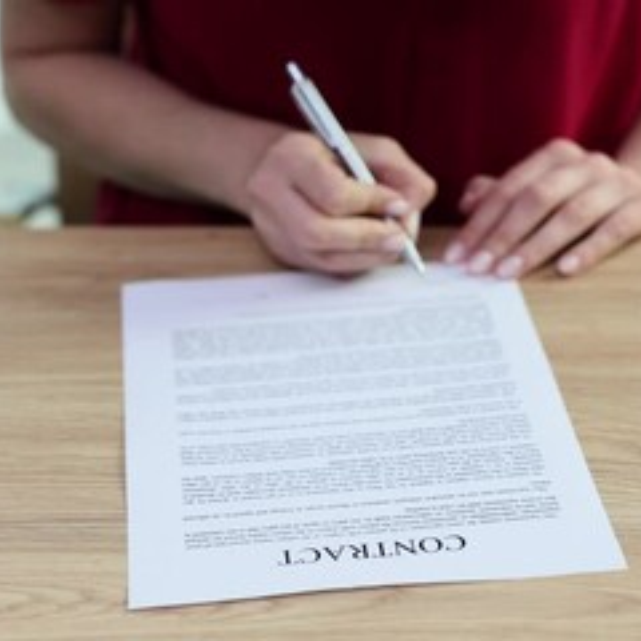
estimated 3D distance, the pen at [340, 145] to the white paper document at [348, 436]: 19 centimetres
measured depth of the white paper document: 110 centimetres
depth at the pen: 123 centimetres
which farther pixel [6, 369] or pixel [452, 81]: pixel [452, 81]
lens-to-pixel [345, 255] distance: 122 centimetres
